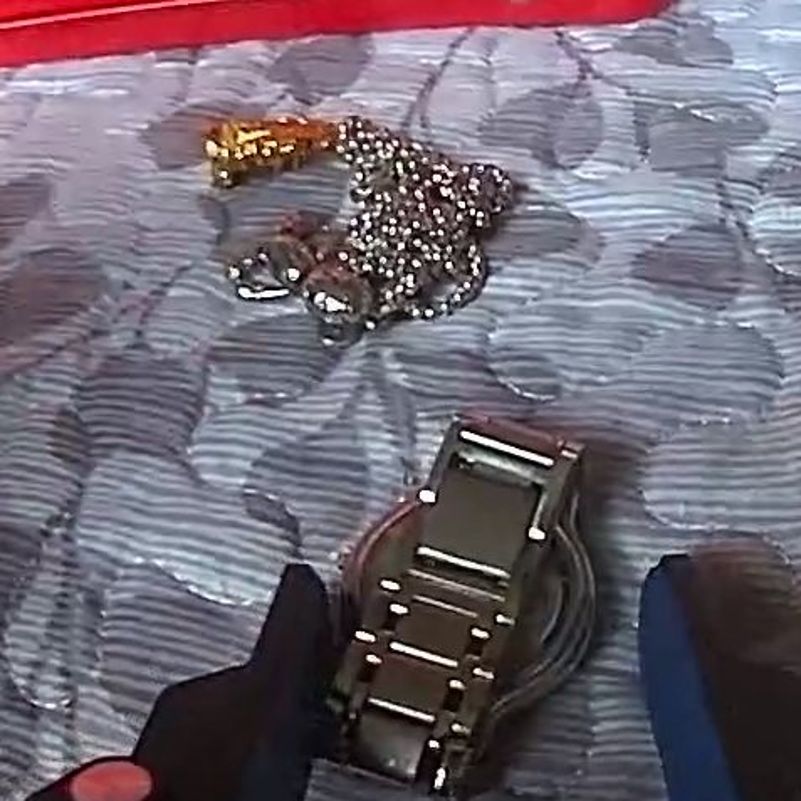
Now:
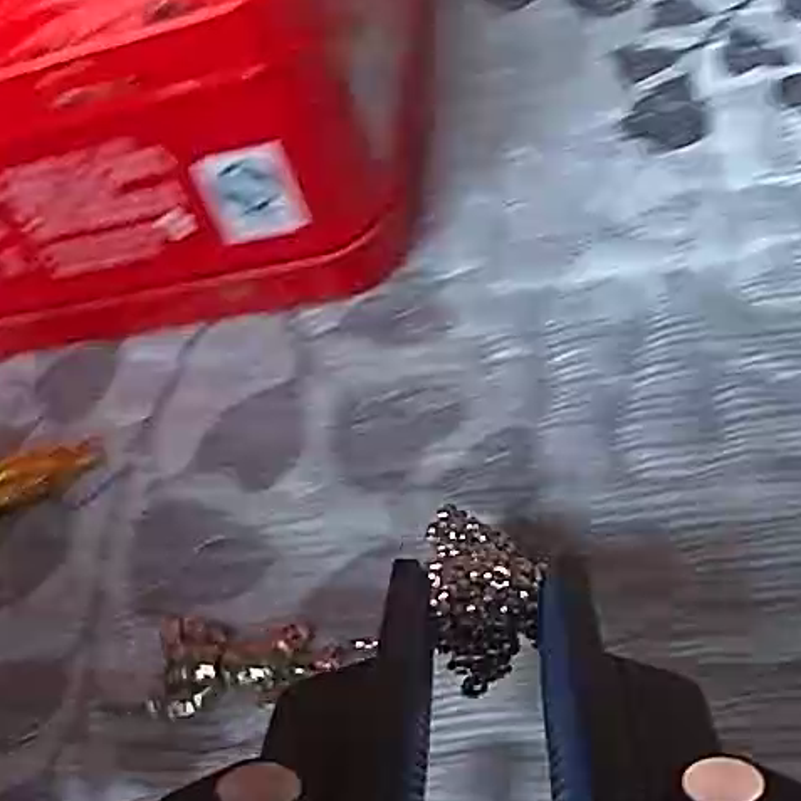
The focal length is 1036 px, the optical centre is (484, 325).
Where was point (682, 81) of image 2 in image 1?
out of view
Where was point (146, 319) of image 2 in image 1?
[409, 14]
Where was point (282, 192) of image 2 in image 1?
out of view
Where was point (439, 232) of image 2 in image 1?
out of view
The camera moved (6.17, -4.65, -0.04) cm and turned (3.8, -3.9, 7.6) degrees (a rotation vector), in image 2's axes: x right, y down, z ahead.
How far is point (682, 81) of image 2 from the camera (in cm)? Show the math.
Match in image 1: out of view, so can't triangulate
Depth: about 23.1 cm
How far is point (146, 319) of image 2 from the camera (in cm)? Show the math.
Match in image 1: (409, 14)
Lens distortion: too large to triangulate
Depth: about 20.9 cm
